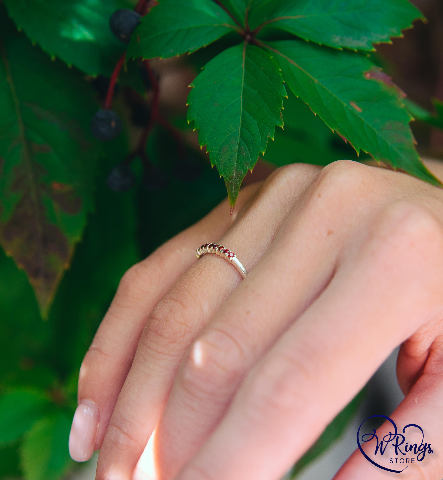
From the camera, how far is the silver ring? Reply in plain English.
I'd estimate 171 millimetres.

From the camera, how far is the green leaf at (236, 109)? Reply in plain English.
I'd estimate 153 millimetres.

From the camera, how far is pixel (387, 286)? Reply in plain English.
I'd estimate 140 millimetres.

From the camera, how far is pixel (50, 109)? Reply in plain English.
I'd estimate 186 millimetres.

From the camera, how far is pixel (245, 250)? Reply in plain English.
I'd estimate 172 millimetres.

